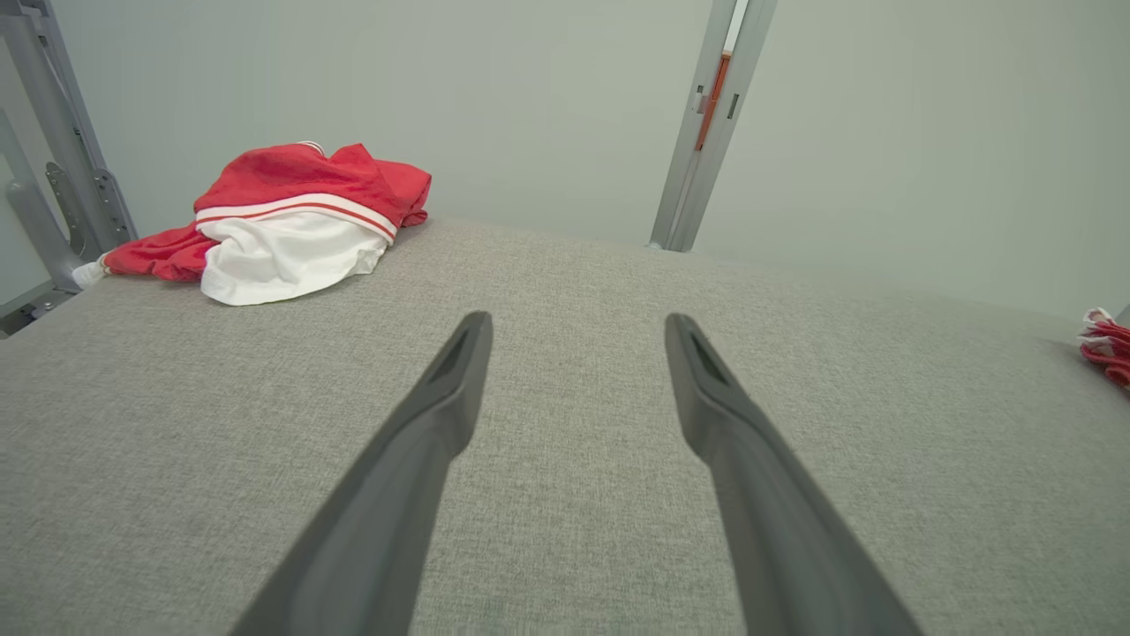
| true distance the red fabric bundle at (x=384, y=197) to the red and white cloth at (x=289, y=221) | 72 millimeters. |
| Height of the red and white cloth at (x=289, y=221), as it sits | 63 millimeters. |
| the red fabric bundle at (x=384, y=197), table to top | 65 millimeters. |
